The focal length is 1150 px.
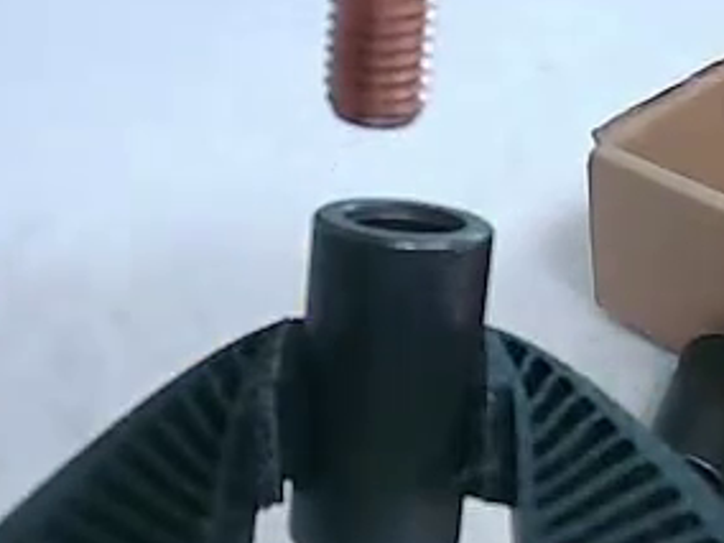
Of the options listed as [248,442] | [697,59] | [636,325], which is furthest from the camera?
[697,59]

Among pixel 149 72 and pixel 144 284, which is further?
pixel 149 72

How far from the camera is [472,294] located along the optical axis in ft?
0.39

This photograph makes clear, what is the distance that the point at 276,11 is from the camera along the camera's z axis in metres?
0.44

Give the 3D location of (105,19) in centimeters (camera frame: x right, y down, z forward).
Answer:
(-10.1, -10.0, 45.4)

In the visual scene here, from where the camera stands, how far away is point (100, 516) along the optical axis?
100 millimetres

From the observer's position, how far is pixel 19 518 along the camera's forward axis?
0.10 metres

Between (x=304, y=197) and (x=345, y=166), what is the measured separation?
18 millimetres

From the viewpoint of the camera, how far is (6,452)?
252mm

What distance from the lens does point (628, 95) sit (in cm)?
35.2

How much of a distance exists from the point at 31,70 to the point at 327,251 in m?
0.33

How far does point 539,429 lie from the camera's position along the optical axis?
0.11 m

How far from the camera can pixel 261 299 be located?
0.938ft

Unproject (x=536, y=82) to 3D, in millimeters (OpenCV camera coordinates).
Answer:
(56, -61, 365)

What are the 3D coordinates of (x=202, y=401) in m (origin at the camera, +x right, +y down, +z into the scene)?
(-0.016, 0.013, 0.117)

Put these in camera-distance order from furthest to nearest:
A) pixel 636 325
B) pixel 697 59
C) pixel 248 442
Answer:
pixel 697 59
pixel 636 325
pixel 248 442

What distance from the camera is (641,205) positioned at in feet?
0.76

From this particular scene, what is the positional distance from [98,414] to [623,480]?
0.18 meters

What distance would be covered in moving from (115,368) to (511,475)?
168 mm

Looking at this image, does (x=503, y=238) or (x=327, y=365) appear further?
(x=503, y=238)

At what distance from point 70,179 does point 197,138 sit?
0.04 metres

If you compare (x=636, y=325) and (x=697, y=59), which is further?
(x=697, y=59)
